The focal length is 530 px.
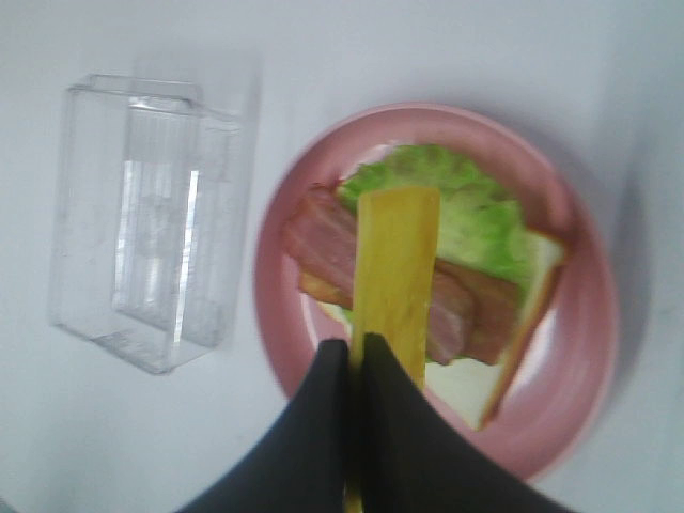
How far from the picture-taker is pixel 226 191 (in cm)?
38.6

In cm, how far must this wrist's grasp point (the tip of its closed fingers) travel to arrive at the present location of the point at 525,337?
17.3

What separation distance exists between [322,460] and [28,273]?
53.3 centimetres

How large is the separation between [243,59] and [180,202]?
11.7 cm

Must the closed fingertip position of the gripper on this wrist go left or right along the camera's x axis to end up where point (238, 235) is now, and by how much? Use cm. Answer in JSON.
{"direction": "left", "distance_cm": 7.4}

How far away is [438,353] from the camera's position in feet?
0.880

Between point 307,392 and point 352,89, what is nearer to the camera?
point 307,392

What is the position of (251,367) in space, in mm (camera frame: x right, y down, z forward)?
(-64, 92, 377)

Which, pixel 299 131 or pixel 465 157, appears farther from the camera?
pixel 299 131

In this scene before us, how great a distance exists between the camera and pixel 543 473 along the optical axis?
24.9cm

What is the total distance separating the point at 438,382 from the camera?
11.08 inches

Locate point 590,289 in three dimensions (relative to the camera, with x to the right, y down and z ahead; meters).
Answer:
(0.116, 0.024, 0.253)

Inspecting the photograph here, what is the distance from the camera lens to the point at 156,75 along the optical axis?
0.418m

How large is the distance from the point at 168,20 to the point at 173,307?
219 mm

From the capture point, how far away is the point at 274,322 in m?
0.338

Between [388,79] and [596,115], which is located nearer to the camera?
[596,115]

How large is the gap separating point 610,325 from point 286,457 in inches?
8.15

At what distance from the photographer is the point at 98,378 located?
46.4 centimetres

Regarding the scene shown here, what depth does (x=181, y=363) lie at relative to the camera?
14.79 inches

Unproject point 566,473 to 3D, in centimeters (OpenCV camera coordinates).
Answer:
(11.4, 12.0, 27.4)

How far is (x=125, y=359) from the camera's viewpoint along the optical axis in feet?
1.212

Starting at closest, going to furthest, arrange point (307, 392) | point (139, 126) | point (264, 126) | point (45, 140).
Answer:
point (307, 392) < point (264, 126) < point (139, 126) < point (45, 140)

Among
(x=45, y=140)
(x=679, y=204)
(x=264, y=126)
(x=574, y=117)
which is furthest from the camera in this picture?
(x=45, y=140)

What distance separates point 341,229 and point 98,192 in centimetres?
25.6

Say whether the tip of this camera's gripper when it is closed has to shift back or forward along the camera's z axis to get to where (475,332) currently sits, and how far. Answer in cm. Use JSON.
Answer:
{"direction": "forward", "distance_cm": 14.1}

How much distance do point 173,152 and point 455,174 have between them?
23.5cm

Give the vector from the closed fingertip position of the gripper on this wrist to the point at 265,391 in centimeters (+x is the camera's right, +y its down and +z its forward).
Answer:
(-5.3, 7.6, 25.1)
